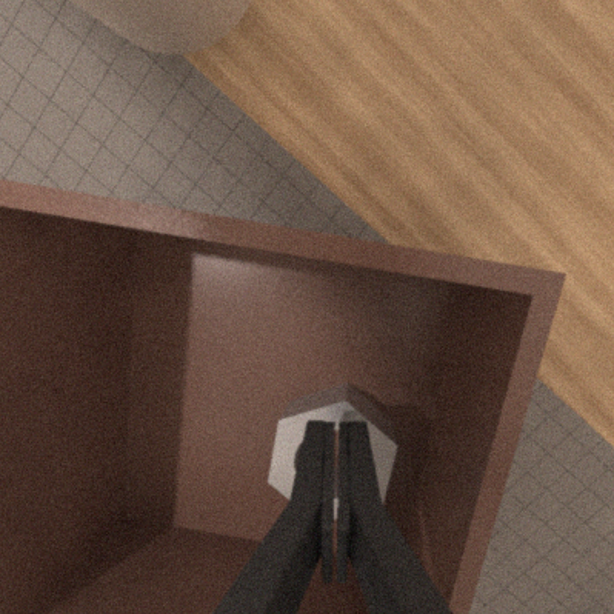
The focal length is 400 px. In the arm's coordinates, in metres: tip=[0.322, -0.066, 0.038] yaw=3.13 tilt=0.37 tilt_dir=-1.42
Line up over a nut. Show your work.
Nut: at (330, 408)
Where the gripper would land: (340, 426)
Offset right in the picture ~ -0.003 m
Offset up in the picture ~ 0.006 m
Picture right, in the arm's axes = (cos(yaw), sin(yaw)) = (cos(3.13), sin(3.13)) = (-1.000, 0.012)
Picture up, in the arm's axes = (-sin(yaw), cos(yaw)) = (-0.012, -1.000)
Move = offset right * picture right + offset up * picture up = -0.003 * (-1.000, 0.012) + 0.006 * (-0.012, -1.000) = (0.003, -0.006) m
New position = tip + move = (0.322, -0.066) + (0.003, -0.006) = (0.325, -0.072) m
Length of the move = sqrt(0.003**2 + (-0.006)**2) = 0.007 m
Lined up to begin with (within 0.02 m)? 0.007 < 0.02, so yes
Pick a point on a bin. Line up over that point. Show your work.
Bin: at (185, 408)
Where the gripper would land: (340, 426)
Offset right in the picture ~ -0.059 m
Offset up in the picture ~ -0.004 m
Picture right, in the arm's axes = (cos(yaw), sin(yaw)) = (cos(3.13), sin(3.13)) = (-1.000, 0.012)
Picture up, in the arm's axes = (-sin(yaw), cos(yaw)) = (-0.012, -1.000)
Move = offset right * picture right + offset up * picture up = -0.059 * (-1.000, 0.012) + (-0.004) * (-0.012, -1.000) = (0.059, 0.003) m
New position = tip + move = (0.322, -0.066) + (0.059, 0.003) = (0.381, -0.063) m
Length of the move = sqrt(0.059**2 + 0.003**2) = 0.059 m
Lined up to begin with (within 0.02 m)? 0.059 >= 0.02, so no
